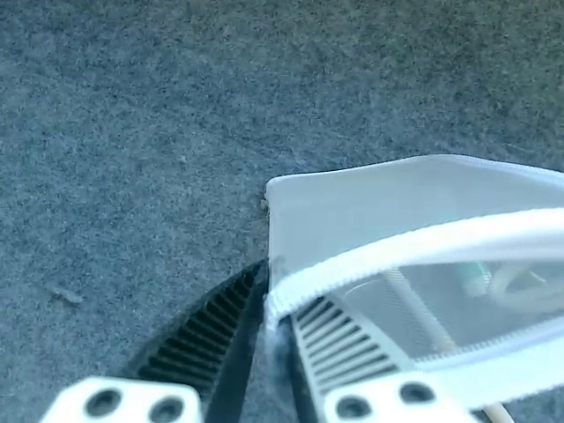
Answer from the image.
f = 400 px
Prompt: how far away is point <345, 39> from the camera in this shot
Response: 31.5cm

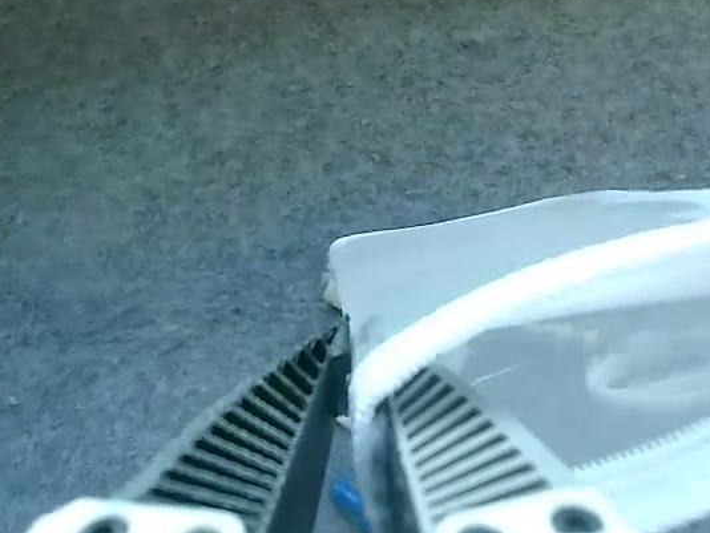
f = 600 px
Prompt: how far away is point <228, 286> from the camera in this shot
Response: 34.2cm

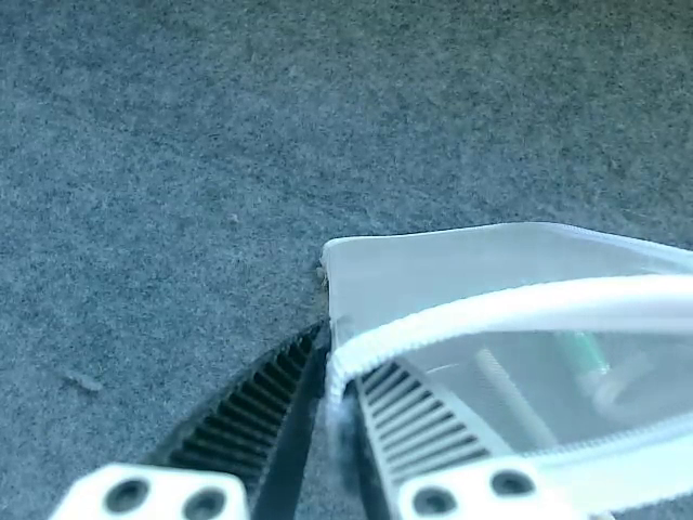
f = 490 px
Prompt: how far away is point <140, 124> from the camera in this shot
Response: 33.8cm

